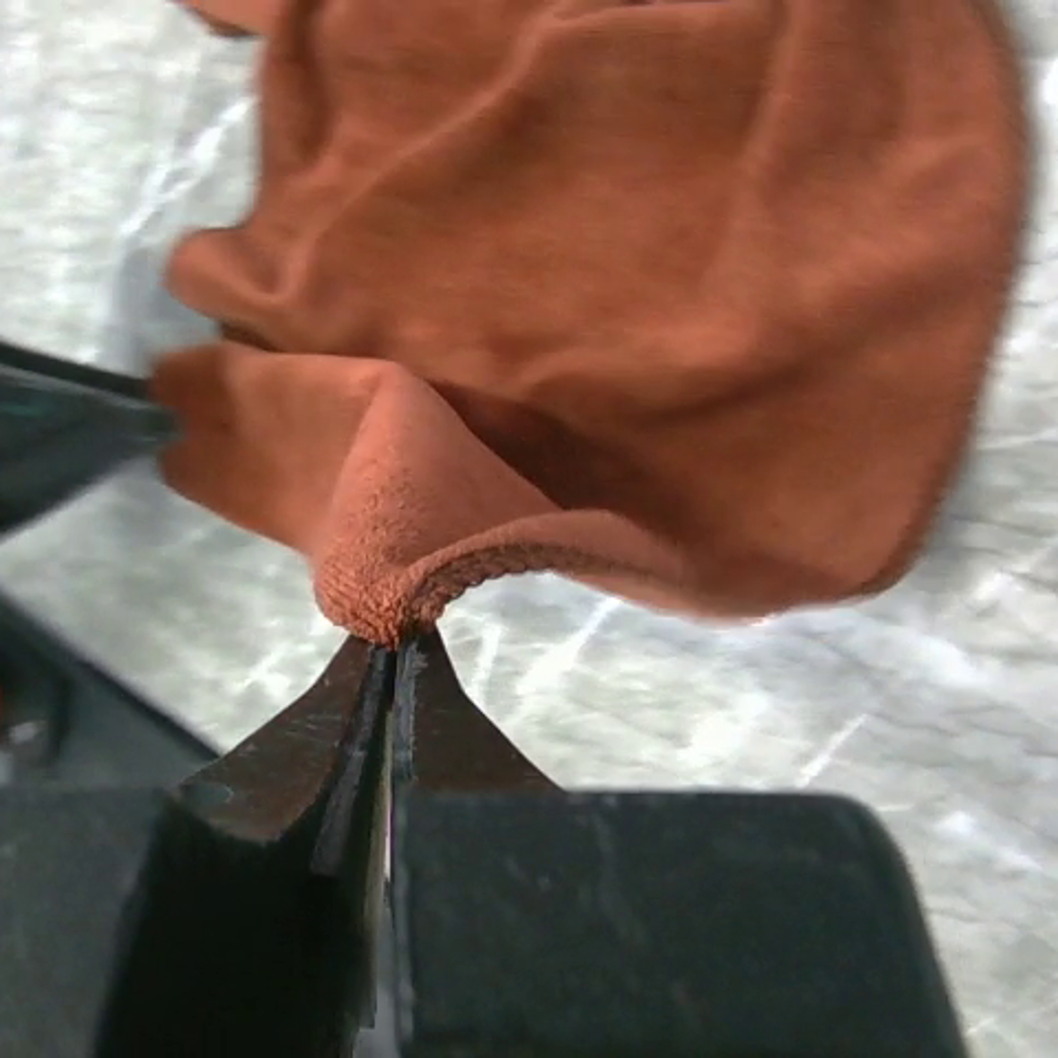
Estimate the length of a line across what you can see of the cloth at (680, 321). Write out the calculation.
Physical span ≈ 25.6 cm
Endpoints: (221, 321), (999, 321)
Span in the image = 999 − 221 = 778 px
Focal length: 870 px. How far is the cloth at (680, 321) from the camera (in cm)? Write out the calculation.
Distance = focal length × physical span ÷ span in the image = 870 × 25.6 ÷ 778 = 28.6 cm
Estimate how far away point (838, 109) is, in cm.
21.4
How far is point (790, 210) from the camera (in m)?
0.225
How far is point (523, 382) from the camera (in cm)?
27.4
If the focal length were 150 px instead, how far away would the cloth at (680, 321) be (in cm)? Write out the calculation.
Distance = focal length × physical span ÷ span in the image = 150 × 25.6 ÷ 778 = 4.9 cm
